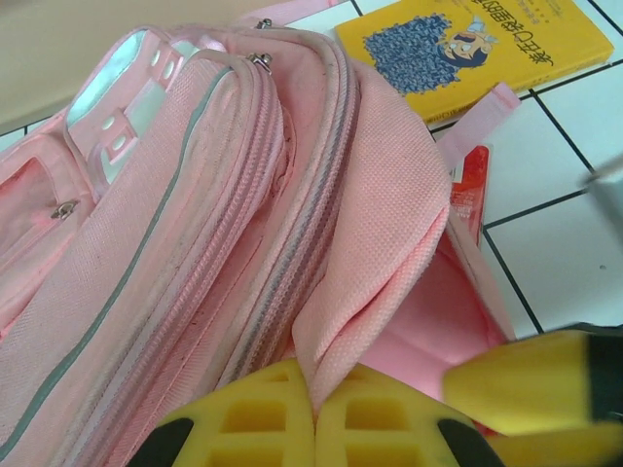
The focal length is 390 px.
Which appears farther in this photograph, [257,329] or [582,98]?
[582,98]

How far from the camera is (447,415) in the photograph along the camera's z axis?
0.065 meters

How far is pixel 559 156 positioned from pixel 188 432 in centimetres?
35.3

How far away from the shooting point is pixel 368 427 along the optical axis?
0.236 ft

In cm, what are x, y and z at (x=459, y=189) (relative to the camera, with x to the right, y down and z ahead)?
(12.1, -3.8, 30.9)

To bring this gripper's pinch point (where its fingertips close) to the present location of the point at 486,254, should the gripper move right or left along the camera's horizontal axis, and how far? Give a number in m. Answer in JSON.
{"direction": "right", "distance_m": 0.134}

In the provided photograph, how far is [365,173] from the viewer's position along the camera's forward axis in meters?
0.095

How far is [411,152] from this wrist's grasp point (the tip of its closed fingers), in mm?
60

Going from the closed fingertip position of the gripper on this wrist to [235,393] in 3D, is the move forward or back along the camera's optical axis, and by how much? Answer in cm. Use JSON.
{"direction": "back", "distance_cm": 2.1}

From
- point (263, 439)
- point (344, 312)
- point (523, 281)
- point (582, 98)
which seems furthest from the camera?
point (582, 98)

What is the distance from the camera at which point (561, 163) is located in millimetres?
312

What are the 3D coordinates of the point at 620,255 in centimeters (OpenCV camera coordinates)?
(22.7, 1.4, 27.9)

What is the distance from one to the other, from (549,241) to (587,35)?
19.8 cm

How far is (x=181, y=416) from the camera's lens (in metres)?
0.065

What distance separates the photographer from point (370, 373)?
8.2cm

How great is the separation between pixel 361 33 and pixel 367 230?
357 mm

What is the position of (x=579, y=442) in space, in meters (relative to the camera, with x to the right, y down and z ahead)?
(0.057, 0.043, 0.080)

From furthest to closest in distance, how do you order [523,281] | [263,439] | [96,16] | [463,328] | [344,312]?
[96,16], [523,281], [463,328], [344,312], [263,439]

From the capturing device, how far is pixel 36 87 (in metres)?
0.434

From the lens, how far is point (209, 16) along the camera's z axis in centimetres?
42.4

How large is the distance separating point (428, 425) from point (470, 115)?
0.332 m

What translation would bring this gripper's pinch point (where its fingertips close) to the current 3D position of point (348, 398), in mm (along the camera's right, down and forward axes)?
(6, -4, -22)

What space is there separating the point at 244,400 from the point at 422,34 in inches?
15.40

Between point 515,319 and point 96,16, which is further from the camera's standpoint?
point 96,16

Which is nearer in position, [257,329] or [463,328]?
[257,329]

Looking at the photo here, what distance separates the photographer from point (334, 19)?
1.367 feet

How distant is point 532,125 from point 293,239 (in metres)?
0.314
